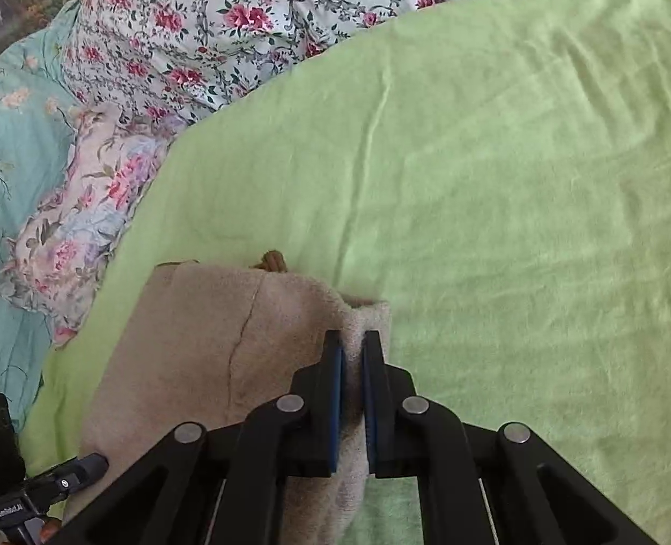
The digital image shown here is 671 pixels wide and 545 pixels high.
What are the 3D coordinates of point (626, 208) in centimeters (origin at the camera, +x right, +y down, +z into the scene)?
(13.8, -2.9, 10.9)

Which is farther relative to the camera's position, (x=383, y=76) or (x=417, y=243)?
(x=383, y=76)

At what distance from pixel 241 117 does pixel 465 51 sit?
26.4cm

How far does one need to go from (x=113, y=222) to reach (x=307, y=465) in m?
0.543

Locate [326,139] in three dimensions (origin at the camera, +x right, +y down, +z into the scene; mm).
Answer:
(-7, -100, 236)

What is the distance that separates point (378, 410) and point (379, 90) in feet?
0.748

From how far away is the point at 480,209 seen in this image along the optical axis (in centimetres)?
15.2

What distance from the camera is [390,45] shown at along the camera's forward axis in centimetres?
24.1

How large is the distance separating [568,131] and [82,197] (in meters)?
0.631

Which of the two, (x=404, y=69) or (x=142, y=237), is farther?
(x=142, y=237)

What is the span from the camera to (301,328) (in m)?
0.124

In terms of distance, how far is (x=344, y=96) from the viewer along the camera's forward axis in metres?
0.246

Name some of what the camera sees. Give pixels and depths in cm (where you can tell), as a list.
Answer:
- green sheet (567, 223): 12.5 cm
- garment (203, 341)

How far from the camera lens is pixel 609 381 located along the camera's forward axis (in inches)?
3.49

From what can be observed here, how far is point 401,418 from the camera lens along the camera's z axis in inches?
2.99

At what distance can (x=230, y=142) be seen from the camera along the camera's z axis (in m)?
0.338

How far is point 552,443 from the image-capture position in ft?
0.297
